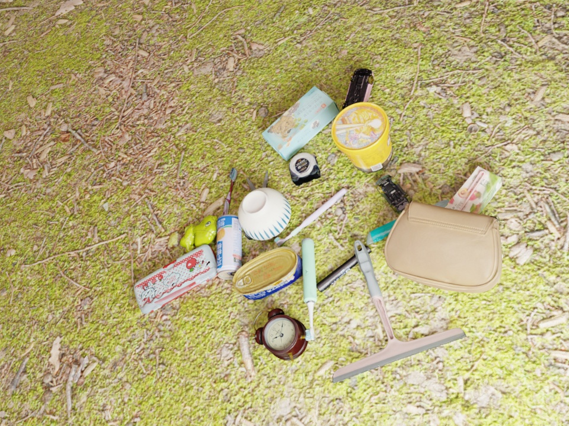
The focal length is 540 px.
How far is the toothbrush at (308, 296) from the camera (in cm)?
107.0
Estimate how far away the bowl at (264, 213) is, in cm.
116.8
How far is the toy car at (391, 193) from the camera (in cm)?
110.7
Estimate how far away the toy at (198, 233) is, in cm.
123.1
